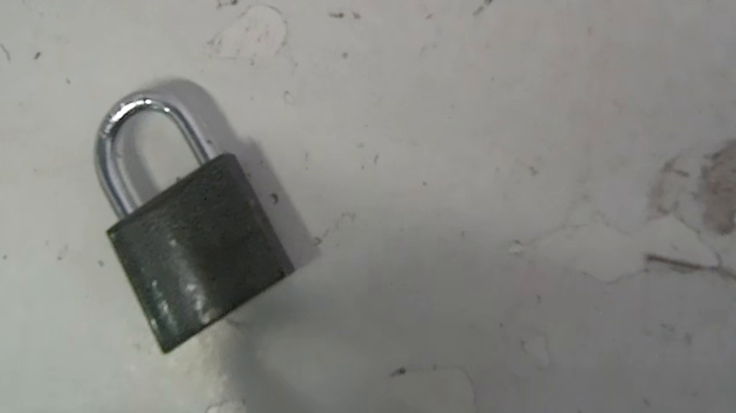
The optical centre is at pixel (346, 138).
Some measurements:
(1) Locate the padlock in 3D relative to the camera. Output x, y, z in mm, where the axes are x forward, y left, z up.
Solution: [121, 30, -23]
